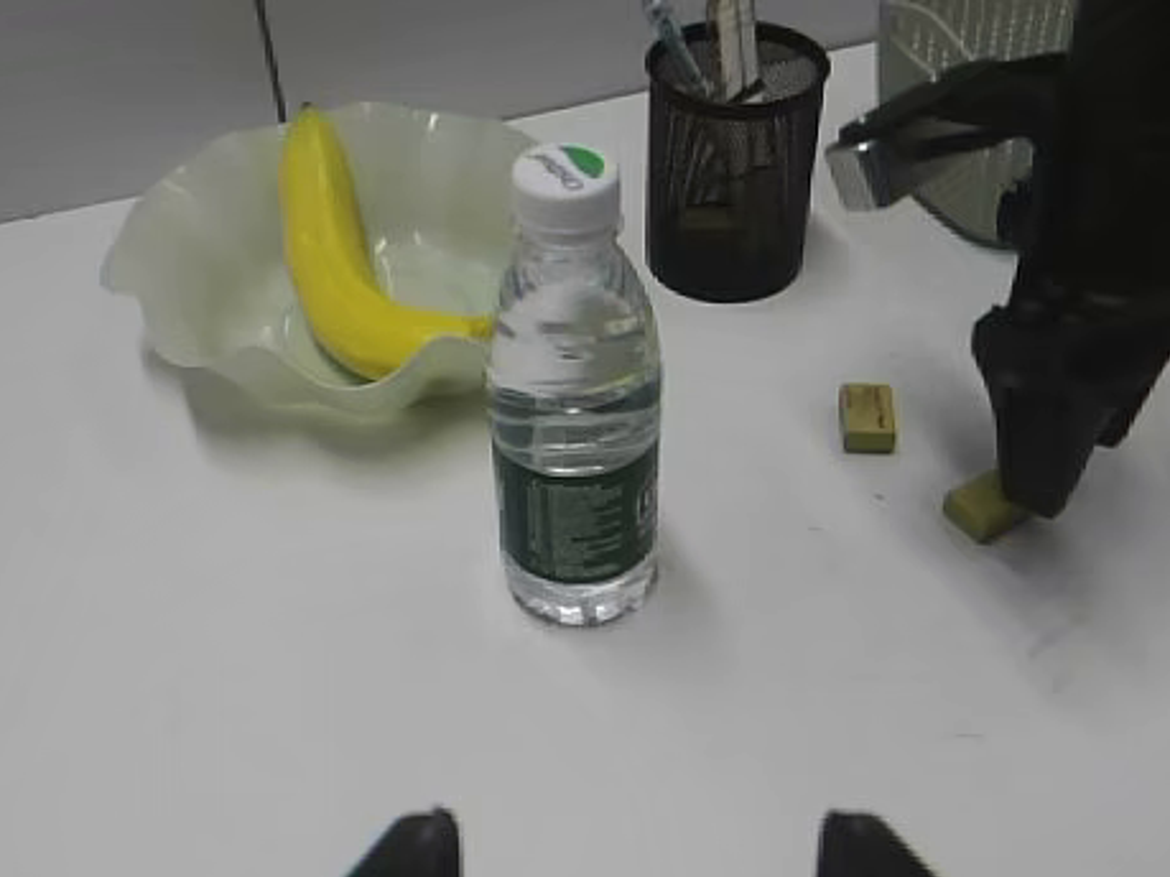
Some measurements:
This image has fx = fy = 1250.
Find the real distance, not the image one, between the banana @ x=368, y=332 and the bottle @ x=572, y=345. Use a full sentence.
Answer:
The actual distance between the banana @ x=368, y=332 and the bottle @ x=572, y=345 is close to 190 millimeters.
Hey, how wide's the bottle @ x=572, y=345? Use a full sentence.
Answer:
Side to side, the width of the bottle @ x=572, y=345 is about 52 millimeters.
Could you figure out which of the banana @ x=368, y=332 and the bottle @ x=572, y=345 is farther away? Use a full sentence.
Answer:
Looking at the banana @ x=368, y=332 and the bottle @ x=572, y=345, the one further back is the banana.
